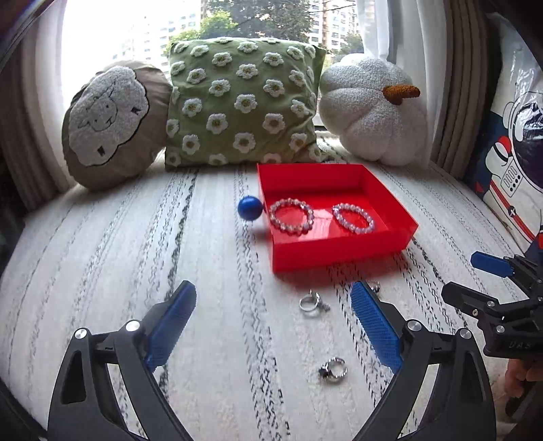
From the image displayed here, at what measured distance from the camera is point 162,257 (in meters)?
0.25

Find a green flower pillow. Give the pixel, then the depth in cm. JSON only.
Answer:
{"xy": [241, 101], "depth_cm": 37.2}

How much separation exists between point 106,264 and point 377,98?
2.093 ft

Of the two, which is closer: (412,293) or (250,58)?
(412,293)

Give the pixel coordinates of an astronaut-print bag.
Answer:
(516,163)

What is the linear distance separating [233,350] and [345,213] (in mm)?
257

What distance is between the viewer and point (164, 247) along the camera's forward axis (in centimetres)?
26.8

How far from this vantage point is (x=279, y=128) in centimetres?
40.1

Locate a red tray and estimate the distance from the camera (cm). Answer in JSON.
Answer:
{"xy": [339, 253], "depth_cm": 23.1}

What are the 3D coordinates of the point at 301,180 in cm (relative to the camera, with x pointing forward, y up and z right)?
(35.4, 7.8, 5.4)

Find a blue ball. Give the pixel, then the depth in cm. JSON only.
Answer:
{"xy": [250, 208], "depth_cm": 26.8}

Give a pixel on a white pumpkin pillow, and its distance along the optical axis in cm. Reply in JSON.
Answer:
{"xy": [373, 108], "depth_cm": 39.6}

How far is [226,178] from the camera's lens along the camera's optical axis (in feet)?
1.34

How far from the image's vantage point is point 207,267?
24.4 cm

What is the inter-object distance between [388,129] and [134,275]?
575 millimetres

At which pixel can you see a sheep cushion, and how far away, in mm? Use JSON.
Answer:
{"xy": [108, 122], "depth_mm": 318}

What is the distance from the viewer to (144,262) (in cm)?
24.6

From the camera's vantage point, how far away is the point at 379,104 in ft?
1.27

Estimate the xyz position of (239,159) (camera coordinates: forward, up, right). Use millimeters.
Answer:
(424, 139, -65)

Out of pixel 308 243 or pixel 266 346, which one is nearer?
pixel 266 346

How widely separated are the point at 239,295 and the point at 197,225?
138mm

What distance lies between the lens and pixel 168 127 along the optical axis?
15.68 inches

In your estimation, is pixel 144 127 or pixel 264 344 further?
pixel 144 127
